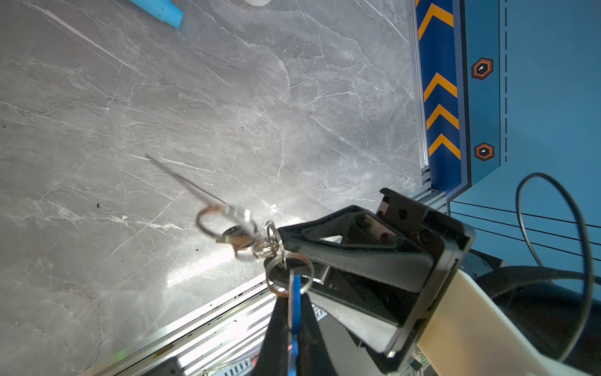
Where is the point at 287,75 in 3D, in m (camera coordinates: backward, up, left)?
(-0.419, 0.203, 0.011)

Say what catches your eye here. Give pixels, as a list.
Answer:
- wire split rings (267, 243)

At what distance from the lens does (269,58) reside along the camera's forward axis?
1.313 feet

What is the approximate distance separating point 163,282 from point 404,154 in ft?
2.062

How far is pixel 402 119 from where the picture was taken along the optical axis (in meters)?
0.572

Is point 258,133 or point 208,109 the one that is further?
point 258,133

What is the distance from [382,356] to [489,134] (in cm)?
65.6

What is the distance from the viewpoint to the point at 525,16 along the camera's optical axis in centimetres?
44.2

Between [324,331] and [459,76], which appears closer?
[324,331]

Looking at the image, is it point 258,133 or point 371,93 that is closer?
point 258,133

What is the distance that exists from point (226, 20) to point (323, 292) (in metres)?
0.424

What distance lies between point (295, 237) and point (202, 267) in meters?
0.346

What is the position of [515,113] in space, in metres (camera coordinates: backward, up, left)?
(-0.498, 0.157, -0.528)

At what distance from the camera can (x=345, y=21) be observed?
0.462 metres

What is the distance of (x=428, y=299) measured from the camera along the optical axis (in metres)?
0.124

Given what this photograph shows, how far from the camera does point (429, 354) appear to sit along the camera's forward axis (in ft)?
0.437

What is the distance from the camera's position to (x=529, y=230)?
541 mm

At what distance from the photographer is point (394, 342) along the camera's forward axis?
0.416ft
